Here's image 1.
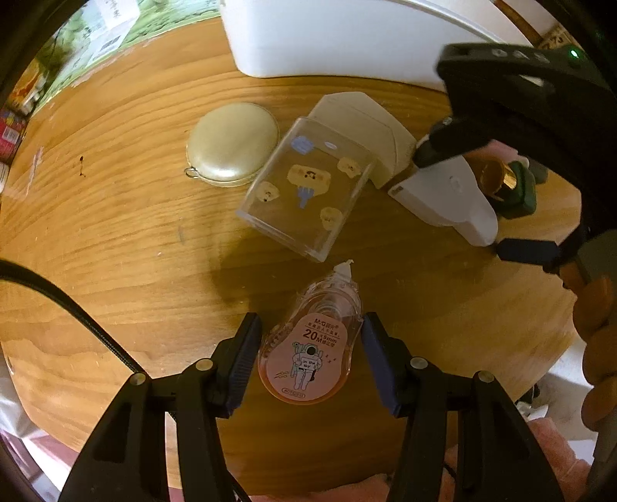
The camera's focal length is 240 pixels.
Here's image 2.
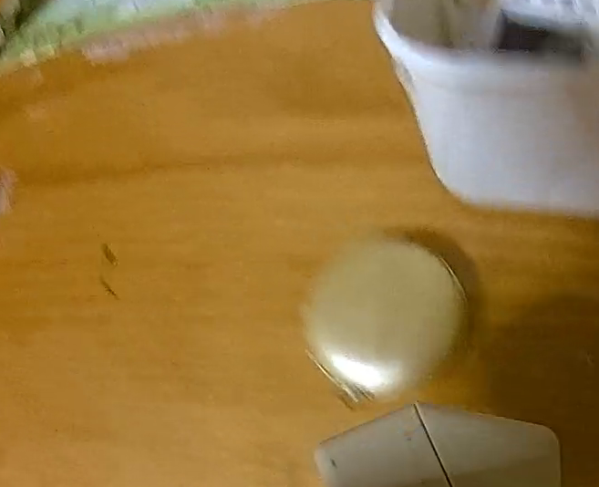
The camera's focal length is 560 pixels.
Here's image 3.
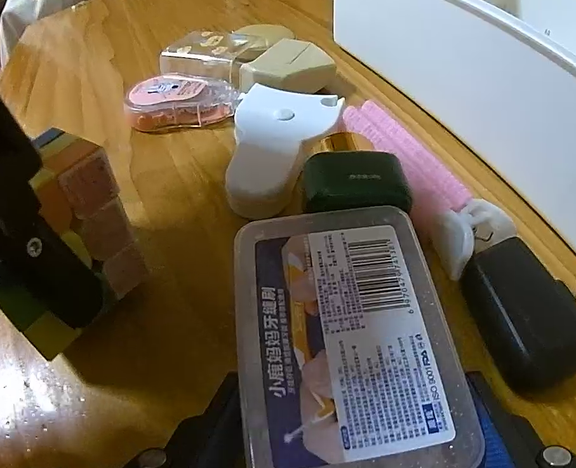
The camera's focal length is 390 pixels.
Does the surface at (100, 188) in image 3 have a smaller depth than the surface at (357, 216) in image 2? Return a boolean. True
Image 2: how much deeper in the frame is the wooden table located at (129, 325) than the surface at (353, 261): 0.03 metres.
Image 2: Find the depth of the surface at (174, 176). 0.23 metres.
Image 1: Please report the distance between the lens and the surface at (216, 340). 0.13 metres.
